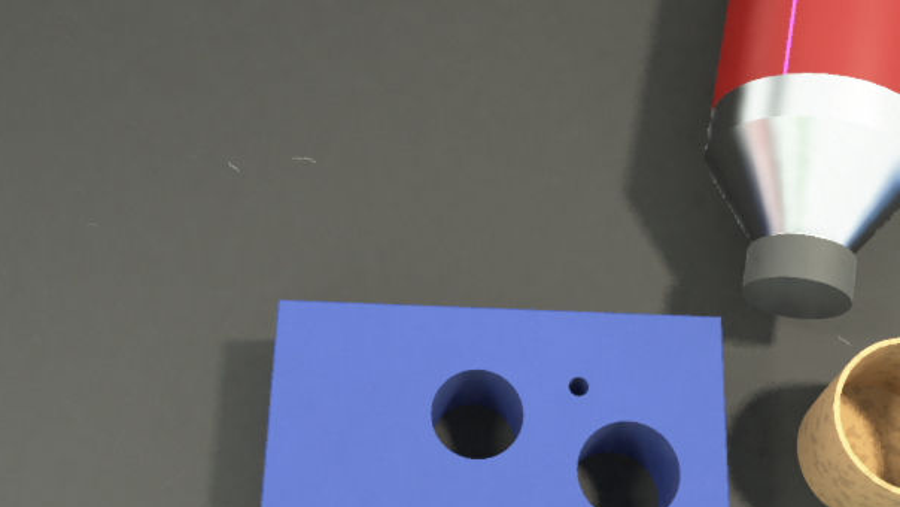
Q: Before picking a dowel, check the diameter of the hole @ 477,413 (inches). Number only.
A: 1.0
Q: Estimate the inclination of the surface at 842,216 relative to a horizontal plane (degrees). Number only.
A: 40
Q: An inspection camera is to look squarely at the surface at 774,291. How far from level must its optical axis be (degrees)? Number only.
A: 0
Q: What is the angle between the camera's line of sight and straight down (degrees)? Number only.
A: 22
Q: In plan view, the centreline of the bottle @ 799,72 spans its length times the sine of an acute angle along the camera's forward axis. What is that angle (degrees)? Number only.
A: 78
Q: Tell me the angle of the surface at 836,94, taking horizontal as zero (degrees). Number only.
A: 6
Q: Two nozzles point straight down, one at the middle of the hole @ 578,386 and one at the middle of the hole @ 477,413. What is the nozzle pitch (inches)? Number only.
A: 1.1
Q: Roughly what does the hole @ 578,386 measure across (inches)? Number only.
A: 0.2
